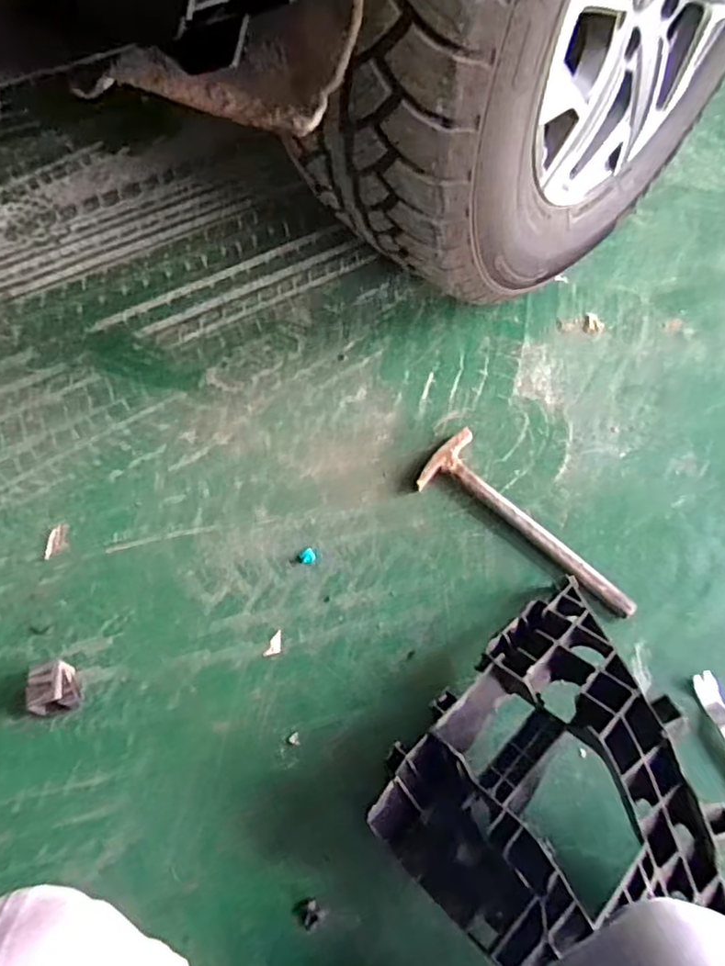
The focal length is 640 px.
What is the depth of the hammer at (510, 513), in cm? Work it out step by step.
Edges: (449, 436), (621, 617)
Physical size across the view ≈ 30.9 cm
Size in pixels = sqrt((621 - 449)^2 + (617 - 436)^2) = 250 px
Distance = focal length * physical size / size in pixels = 640 * 30.9 / 250 = 79.1 cm
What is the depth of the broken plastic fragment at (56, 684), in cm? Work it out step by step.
Edges: (24, 688), (81, 687)
Physical size across the view ≈ 6.3 cm
Size in pixels = sqrt((81 - 24)^2 + (688 - 687)^2) = 57 px
Distance = focal length * physical size / size in pixels = 640 * 6.3 / 57 = 70.7 cm
